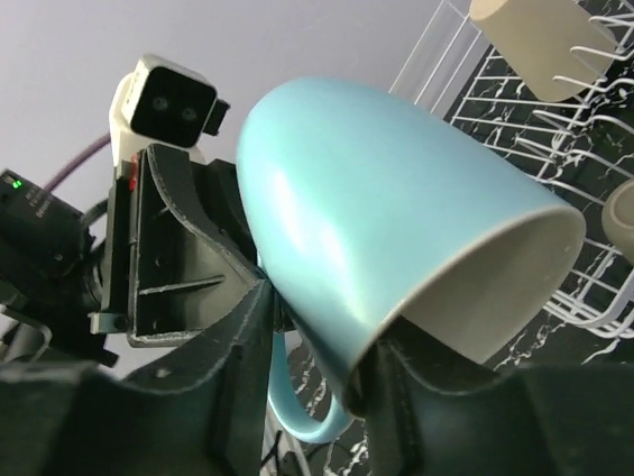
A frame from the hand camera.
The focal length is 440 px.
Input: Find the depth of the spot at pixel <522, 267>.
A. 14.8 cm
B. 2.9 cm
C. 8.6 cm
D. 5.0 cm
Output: A
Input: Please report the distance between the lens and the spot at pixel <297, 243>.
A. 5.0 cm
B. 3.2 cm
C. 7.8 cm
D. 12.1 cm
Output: D
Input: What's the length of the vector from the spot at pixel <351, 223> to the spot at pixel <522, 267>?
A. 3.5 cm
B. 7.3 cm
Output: B
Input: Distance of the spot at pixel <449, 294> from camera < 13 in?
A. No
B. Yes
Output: B
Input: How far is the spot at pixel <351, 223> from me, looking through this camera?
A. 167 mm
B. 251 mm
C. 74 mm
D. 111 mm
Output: D
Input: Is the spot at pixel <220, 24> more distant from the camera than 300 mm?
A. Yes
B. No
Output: A
